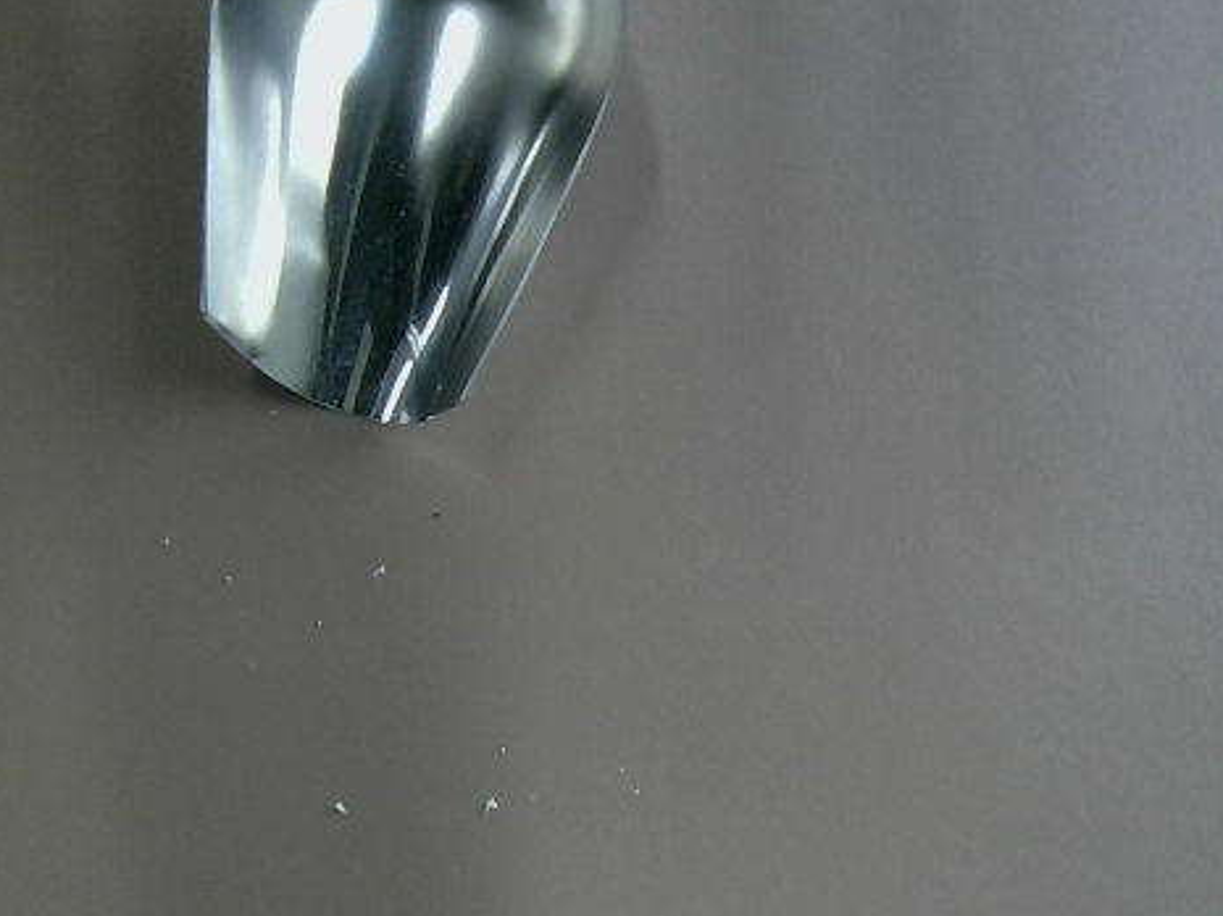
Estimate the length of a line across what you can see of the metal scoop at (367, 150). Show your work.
True size ≈ 9.0 cm
Edges: (207, 148), (583, 155)
Apparent size = sqrt((583 - 207)^2 + (155 - 148)^2) = 376 px
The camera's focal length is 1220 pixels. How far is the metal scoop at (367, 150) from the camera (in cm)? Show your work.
Distance = focal length * true size / apparent size = 1220 * 9.0 / 376 = 29.2 cm
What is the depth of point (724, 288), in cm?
32.3
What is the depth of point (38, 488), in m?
0.319
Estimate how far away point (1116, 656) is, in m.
0.325
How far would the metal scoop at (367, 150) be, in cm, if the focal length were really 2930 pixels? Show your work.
Distance = focal length * true size / apparent size = 2930 * 9.0 / 376 = 70.1 cm
